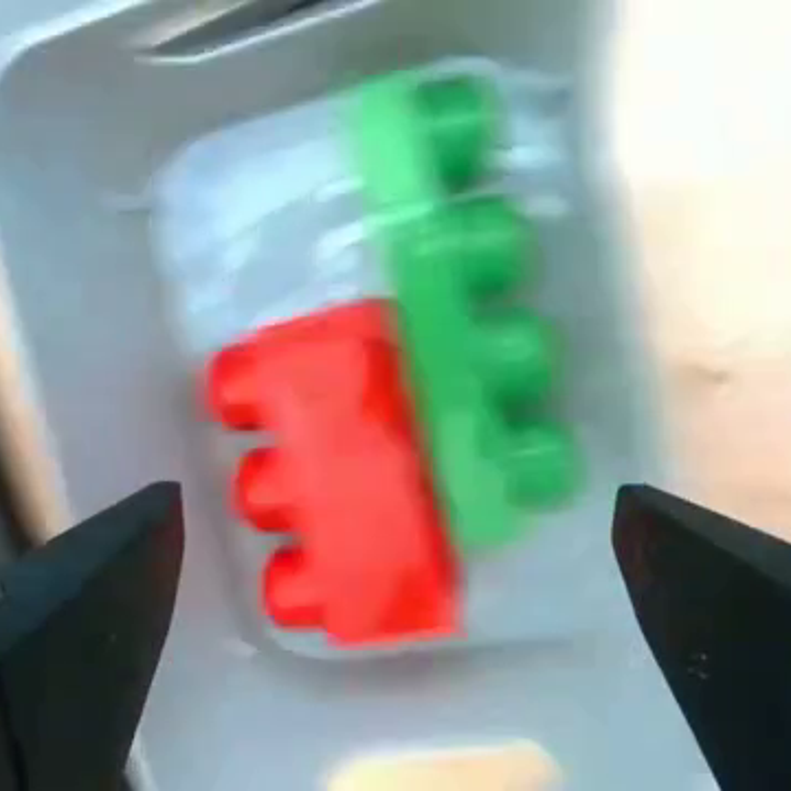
If the image were flipped left-to-right, on which side of the red block at 332,475 would the green block at 477,308 be, right or left?
[A] left
[B] right
[A] left

Horizontally in the camera view, the space between the green block at 477,308 and the red block at 332,475 lies on which side of the green block at 477,308, left or right?
[A] left
[B] right
[A] left

Taking the top-left corner as the origin, which would have the minimum y pixel coordinate, the green block at 477,308 or the red block at 332,475?
[A] the red block
[B] the green block
[B] the green block

